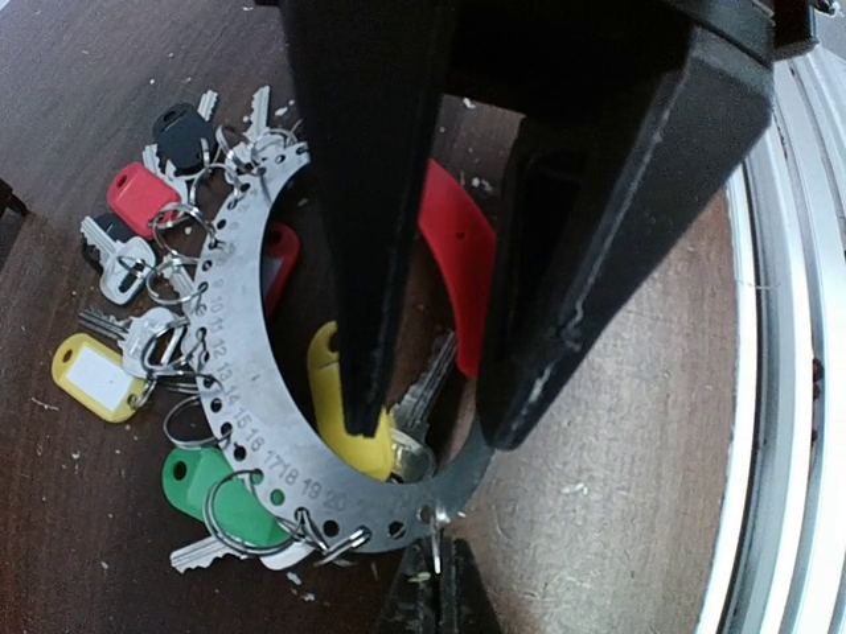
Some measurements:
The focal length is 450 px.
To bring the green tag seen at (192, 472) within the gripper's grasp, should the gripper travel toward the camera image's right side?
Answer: no
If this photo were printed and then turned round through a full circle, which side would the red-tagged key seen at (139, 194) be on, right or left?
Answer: left
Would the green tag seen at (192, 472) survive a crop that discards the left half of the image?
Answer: no
